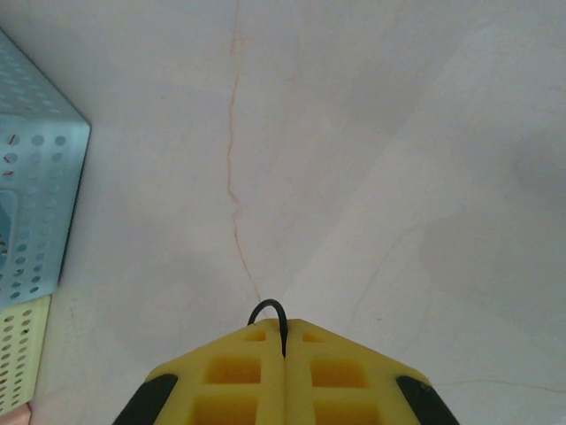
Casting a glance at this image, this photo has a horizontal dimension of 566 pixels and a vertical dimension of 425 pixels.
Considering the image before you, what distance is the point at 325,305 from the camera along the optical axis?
166 mm

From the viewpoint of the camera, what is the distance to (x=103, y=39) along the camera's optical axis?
0.835 ft

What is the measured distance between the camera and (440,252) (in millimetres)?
132

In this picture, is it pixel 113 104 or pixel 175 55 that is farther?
pixel 113 104

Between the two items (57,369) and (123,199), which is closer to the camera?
(123,199)

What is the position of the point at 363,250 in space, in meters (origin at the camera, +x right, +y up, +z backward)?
(0.036, -0.016, -0.151)

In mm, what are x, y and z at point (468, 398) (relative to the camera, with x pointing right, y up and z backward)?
(72, -71, -132)

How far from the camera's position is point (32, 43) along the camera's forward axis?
330 millimetres

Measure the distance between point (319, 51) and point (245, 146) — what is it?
0.060m

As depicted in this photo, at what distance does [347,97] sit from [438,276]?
81mm

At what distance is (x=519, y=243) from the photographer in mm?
117

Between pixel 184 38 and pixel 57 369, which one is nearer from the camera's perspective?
pixel 184 38

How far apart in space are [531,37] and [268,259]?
0.457 ft

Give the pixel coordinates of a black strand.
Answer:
(283, 328)

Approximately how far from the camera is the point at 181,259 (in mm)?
229

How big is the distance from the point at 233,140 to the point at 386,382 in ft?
0.496

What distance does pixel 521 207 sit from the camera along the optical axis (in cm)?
11.5

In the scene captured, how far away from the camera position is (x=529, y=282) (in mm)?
116
